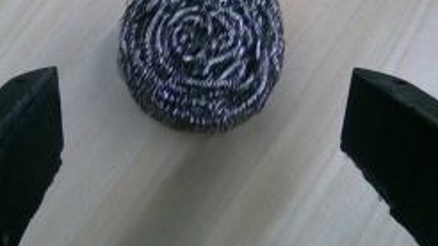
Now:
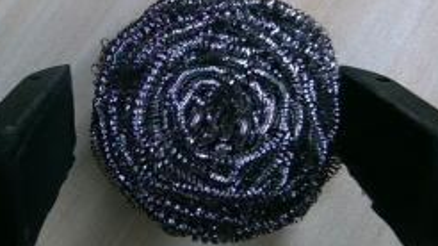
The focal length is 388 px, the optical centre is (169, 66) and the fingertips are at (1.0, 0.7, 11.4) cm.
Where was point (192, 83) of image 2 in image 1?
[183, 18]
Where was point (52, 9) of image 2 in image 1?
out of view
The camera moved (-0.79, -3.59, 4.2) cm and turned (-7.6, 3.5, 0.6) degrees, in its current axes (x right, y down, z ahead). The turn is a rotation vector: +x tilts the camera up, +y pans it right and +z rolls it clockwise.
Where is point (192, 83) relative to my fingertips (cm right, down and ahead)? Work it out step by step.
Same point in image 1: (183, 18)
Lens distortion: small
With the camera's turn undone = (183, 18) rotated by (7.6, -3.5, -0.6) degrees = (159, -35)
Disparity in y = -35 − 83 = -118 px
Pixels from centre = -35 − 66 = -101 px
Depth = (focal length × move down − pixels from centre × move ahead) / disparity = (388 × (-3.59) − (-101) × 4.2) / (-118) = (-1392.92 − (-424.2)) / (-118) = -968.72 / (-118) = 8.2 cm
Right of the camera = (x − centre x) × depth / focal length = (192 − 169) × 8.2 / 388 = 0.5 cm
Down from the camera = (y − centre y) × depth / focal length = (83 − 66) × 8.2 / 388 = 0.4 cm
Offset = (right, down, depth) − fingertips = (0.5, 0.4, 8.2) − (1.0, 0.7, 11.4) = (-0.5, -0.3, -3.2) cm
If I closed now, would that point be between the fingertips? maybe
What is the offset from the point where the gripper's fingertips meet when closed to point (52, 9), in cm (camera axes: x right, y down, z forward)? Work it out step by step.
Same point in image 1: out of view, so can't triangulate
Estimated depth ≈ 12.3 cm
Right of the camera = (x − centre x) × depth / focal length = (52 − 169) × 12.3 / 388 = -3.7 cm
Down from the camera = (y − centre y) × depth / focal length = (9 − 66) × 12.3 / 388 = -1.8 cm
Offset = (right, down, depth) − fingertips = (-3.7, -1.8, 12.3) − (1.0, 0.7, 11.4) = (-4.7, -2.5, 0.9) cm
If I closed now, would that point be between the fingertips? no
